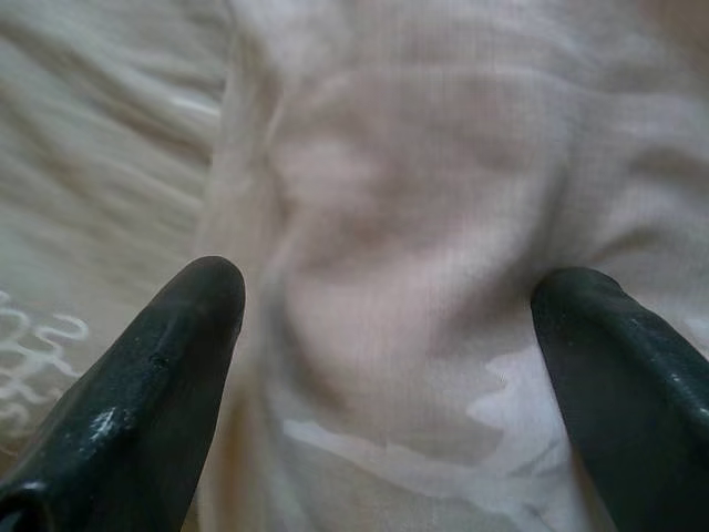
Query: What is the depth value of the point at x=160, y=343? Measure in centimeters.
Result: 6.5
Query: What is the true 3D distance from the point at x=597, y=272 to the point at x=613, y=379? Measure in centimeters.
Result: 2.8
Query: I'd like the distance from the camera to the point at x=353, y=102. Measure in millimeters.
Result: 97
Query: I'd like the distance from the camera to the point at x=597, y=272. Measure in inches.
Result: 3.6
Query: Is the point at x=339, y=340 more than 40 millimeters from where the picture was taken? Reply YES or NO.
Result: YES
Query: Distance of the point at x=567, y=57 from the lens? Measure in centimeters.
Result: 8.7
